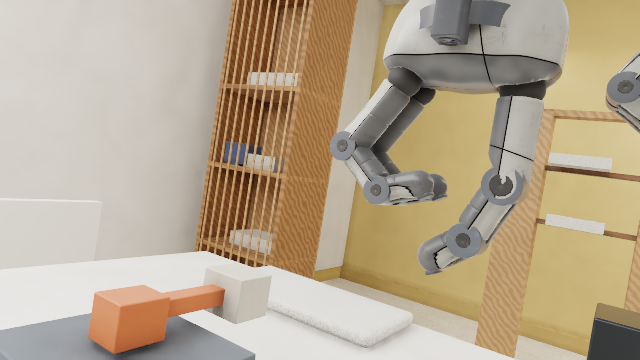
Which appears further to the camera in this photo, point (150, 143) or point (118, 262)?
point (150, 143)

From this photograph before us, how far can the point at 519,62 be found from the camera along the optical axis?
0.207 m

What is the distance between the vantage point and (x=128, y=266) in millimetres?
1287

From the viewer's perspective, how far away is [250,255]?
260.8 cm

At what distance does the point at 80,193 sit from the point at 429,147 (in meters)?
3.141

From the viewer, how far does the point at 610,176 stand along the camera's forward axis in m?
2.530

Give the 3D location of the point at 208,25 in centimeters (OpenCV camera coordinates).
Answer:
(-73.2, -101.5, 292.2)

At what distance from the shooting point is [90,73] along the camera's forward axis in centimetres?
234.1

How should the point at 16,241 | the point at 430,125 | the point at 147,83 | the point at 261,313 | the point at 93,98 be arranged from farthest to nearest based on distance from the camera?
the point at 430,125 > the point at 147,83 > the point at 93,98 > the point at 16,241 > the point at 261,313

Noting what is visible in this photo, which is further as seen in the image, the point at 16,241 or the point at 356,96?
the point at 356,96

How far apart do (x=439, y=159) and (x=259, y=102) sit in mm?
2035

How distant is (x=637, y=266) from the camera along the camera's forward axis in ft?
7.870

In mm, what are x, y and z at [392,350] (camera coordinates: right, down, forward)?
(159, 373, 973)

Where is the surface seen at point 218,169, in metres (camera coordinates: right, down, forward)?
(-0.663, -0.069, 2.905)

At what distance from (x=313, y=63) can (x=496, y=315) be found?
1.907 metres

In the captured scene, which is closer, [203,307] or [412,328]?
[203,307]

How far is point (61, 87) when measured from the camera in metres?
2.234

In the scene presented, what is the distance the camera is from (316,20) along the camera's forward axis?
2.516m

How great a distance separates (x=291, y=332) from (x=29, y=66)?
193.3 cm

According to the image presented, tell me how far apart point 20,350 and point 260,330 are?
583 mm

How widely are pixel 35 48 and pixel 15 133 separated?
1.359 feet

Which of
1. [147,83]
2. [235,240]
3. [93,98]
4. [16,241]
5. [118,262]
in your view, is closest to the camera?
[118,262]

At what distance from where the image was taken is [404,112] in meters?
0.265
